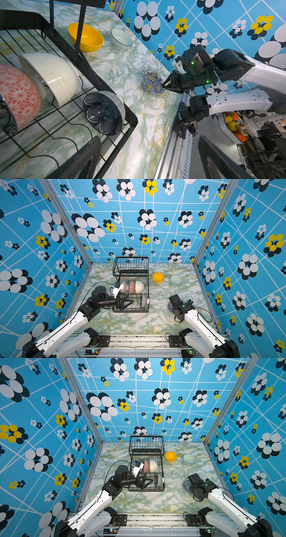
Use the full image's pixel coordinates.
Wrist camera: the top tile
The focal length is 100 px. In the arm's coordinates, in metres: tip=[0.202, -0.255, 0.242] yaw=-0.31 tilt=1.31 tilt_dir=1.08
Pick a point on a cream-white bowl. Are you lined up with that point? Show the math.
Cream-white bowl: at (50, 77)
Spot straight below the gripper: (92, 170)
Offset right in the picture ≈ -0.135 m
Offset up in the picture ≈ 0.101 m
Picture right, in the arm's axes = (cos(yaw), sin(yaw)) = (cos(-0.31), sin(-0.31)) = (0.952, -0.305)
Picture up, in the arm's axes = (-sin(yaw), cos(yaw)) = (0.305, 0.952)
Move = offset right × picture right + offset up × picture up = -0.135 × (0.952, -0.305) + 0.101 × (0.305, 0.952) = (-0.098, 0.137) m
Goal = tip + move = (0.202, -0.255) + (-0.098, 0.137) = (0.104, -0.118) m
Length of the move = √((-0.098)² + 0.137²) = 0.168 m
Lined up (within 0.02 m)? 0.168 ≥ 0.02, so no
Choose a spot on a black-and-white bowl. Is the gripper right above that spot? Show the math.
Black-and-white bowl: at (103, 113)
Spot straight below the gripper: (92, 170)
Offset right in the picture ≈ -0.018 m (as if seen from straight overhead; perspective puts the point's pixel right of the landing spot)
Offset up in the picture ≈ 0.118 m
Picture right, in the arm's axes = (cos(yaw), sin(yaw)) = (cos(-0.31), sin(-0.31)) = (0.952, -0.305)
Picture up, in the arm's axes = (-sin(yaw), cos(yaw)) = (0.305, 0.952)
Move = offset right × picture right + offset up × picture up = -0.018 × (0.952, -0.305) + 0.118 × (0.305, 0.952) = (0.019, 0.118) m
Goal = tip + move = (0.202, -0.255) + (0.019, 0.118) = (0.221, -0.137) m
Length of the move = √(0.019² + 0.118²) = 0.120 m
Lined up (within 0.02 m)? 0.120 ≥ 0.02, so no
